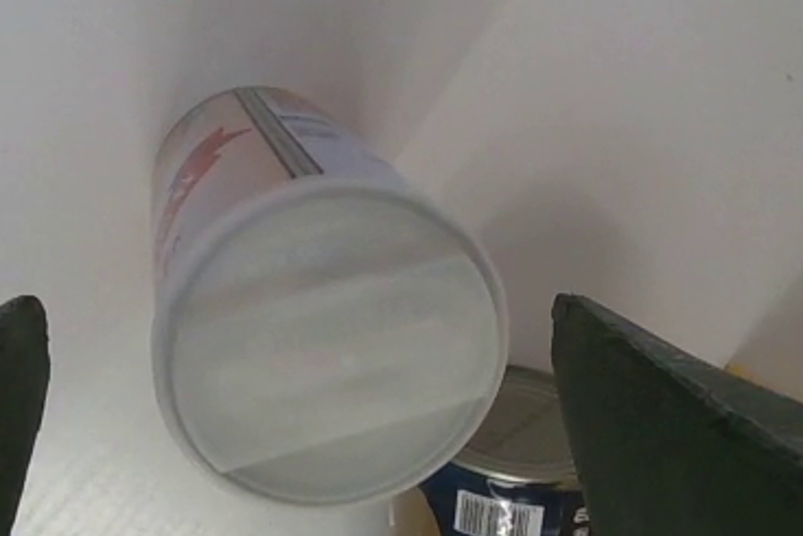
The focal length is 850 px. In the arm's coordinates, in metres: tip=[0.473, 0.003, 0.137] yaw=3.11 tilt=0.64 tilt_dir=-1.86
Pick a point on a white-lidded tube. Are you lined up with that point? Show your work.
White-lidded tube: pixel (331, 320)
Going straight down, the gripper lands at: (298, 317)
Gap right in the image: about 0.006 m
Gap up in the image: about 0.000 m
Image right, in the arm's axes = (cos(yaw), sin(yaw)) = (cos(3.11), sin(3.11)) = (-1.000, 0.032)
Image up, in the arm's axes = (-sin(yaw), cos(yaw)) = (-0.032, -1.000)
Move = gap right * image right + gap up * image up = 0.006 * (-1.000, 0.032) + 0.000 * (-0.032, -1.000) = (-0.006, 0.000) m
New position = tip + move = (0.473, 0.003) + (-0.006, 0.000) = (0.467, 0.003) m
Length of the move = sqrt((-0.006)^2 + 0.000^2) = 0.006 m
Lined up (within 0.02 m)? 0.006 < 0.02, so yes
